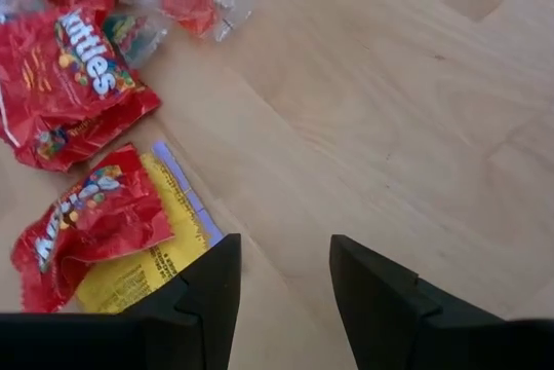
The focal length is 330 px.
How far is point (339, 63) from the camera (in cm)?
15.9
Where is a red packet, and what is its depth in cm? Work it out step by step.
Location: (105, 221)
Opposite edges: (19, 272), (154, 187)
Size in the image = √((154 − 19)² + (272 − 187)²) = 160 px
Real size ≈ 7.1 cm
Distance from the camera = focal length × real size ÷ size in the image = 330 × 7.1 ÷ 160 = 14.6 cm
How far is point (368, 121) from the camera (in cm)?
14.7
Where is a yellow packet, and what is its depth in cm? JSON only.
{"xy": [121, 281], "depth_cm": 14.3}
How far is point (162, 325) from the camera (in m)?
0.040
